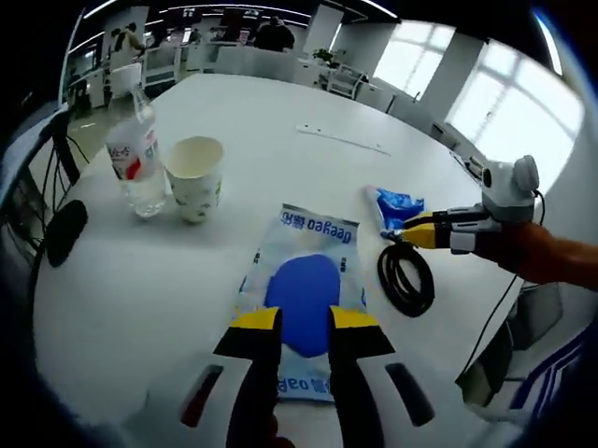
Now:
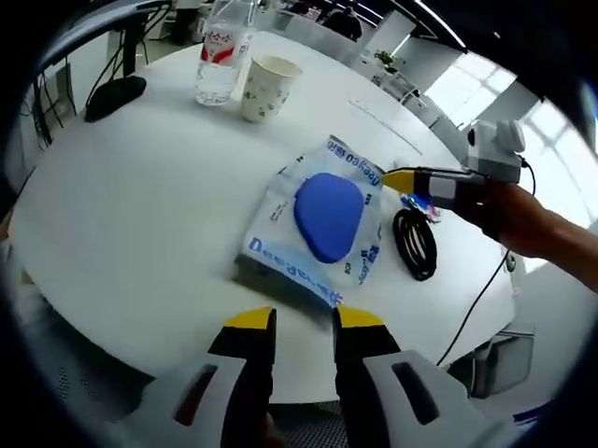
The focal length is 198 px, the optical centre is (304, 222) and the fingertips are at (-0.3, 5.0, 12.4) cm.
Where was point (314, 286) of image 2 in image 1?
[307, 389]
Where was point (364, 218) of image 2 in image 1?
[344, 289]
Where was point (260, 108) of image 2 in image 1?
[196, 211]
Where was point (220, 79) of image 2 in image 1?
[146, 190]
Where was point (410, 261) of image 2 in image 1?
[402, 302]
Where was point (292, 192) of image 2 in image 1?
[261, 302]
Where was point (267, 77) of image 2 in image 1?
[187, 182]
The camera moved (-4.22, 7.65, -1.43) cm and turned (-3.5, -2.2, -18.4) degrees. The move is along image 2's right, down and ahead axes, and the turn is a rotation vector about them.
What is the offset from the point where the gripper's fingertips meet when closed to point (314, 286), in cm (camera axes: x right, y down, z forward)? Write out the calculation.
Same point in image 1: (307, 389)
Lens distortion: too large to triangulate
Estimated depth ≈ 13.8 cm
Right of the camera = (x - centre x) × depth / focal length = (314 - 304) × 13.8 / 198 = 0.7 cm
Down from the camera = (y - centre y) × depth / focal length = (286 - 222) × 13.8 / 198 = 4.5 cm
From the fingertips = (right, down, depth) - fingertips = (0.7, 4.5, 13.8) - (-0.3, 5.0, 12.4) = (1.0, -0.5, 1.4) cm
If I closed now, would that point be between the fingertips? maybe
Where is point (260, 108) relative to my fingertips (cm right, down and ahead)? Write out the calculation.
Same point in image 1: (196, 211)
Lens distortion: too large to triangulate
Estimated depth ≈ 20.1 cm
Right of the camera ≈ -5.2 cm
Down from the camera ≈ -13.4 cm
From the fingertips = (right, down, depth) - fingertips = (-5.2, -13.4, 20.1) - (-0.3, 5.0, 12.4) = (-4.9, -18.4, 7.7) cm
If I closed now, would that point be between the fingertips? no
